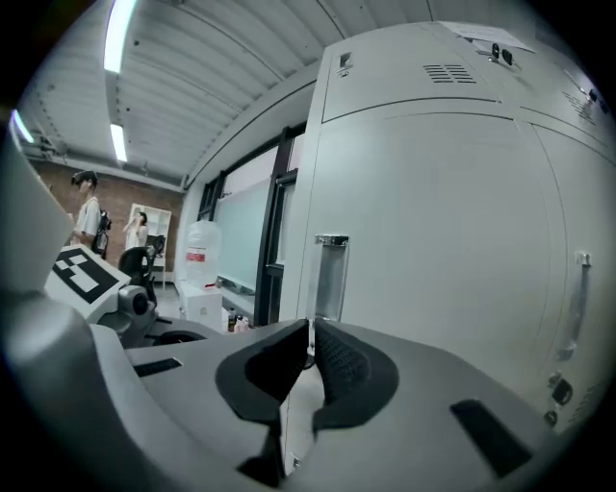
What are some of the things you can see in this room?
Metal cabinets, a water jug, windows, people, a chair, ceiling lights and a black-and-white marker.
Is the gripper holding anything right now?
No, the gripper doesn't appear to be holding anything.
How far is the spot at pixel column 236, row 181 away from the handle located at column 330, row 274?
2.541 m
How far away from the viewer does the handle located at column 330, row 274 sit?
0.153 m
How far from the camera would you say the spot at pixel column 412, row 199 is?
0.115 m
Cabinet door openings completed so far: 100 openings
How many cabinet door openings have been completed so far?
100 openings
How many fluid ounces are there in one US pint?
There are 16 US fluid ounces in one US pint.
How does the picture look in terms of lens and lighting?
It's a wide fisheye view with dark corners, lit by bright ceiling tube lights.
